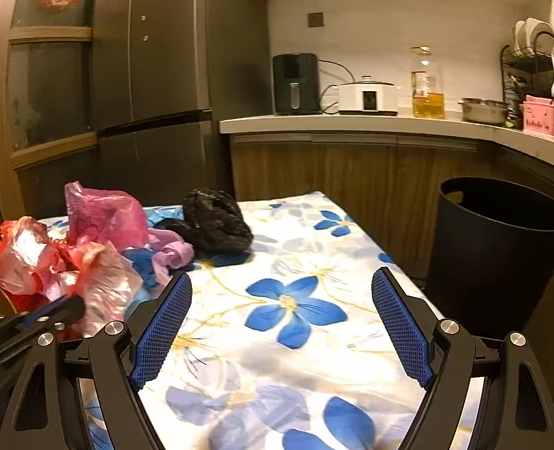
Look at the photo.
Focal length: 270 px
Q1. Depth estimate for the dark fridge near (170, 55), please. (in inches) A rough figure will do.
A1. Around 31 in.

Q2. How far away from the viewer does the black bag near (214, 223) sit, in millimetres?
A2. 296 mm from the camera.

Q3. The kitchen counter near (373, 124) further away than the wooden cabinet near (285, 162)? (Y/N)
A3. N.

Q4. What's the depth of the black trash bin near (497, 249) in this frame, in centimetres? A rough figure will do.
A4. Approximately 22 cm.

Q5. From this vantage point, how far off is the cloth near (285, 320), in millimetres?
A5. Maybe 236 mm.

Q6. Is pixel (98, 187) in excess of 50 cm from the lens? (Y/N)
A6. Y.

